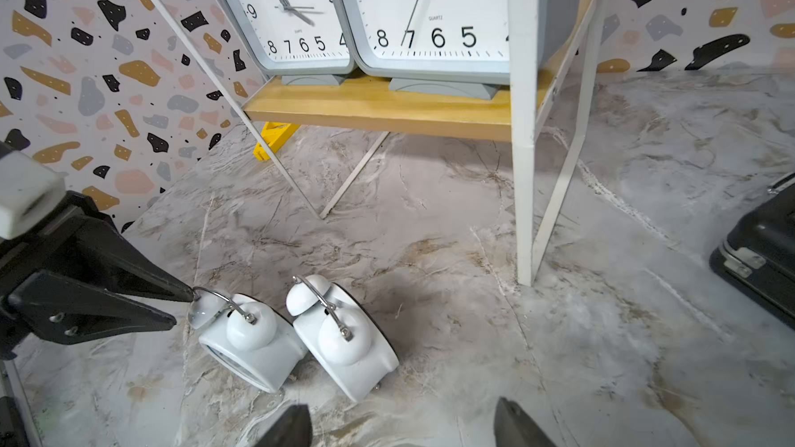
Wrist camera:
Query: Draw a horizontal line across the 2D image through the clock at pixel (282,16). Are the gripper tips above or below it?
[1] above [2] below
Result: 2
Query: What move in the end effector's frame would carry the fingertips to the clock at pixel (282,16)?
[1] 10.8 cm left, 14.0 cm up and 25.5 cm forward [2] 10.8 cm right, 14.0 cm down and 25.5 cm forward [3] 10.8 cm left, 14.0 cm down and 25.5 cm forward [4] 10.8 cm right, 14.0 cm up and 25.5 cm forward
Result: 1
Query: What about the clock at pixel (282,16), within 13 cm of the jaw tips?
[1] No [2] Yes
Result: 1
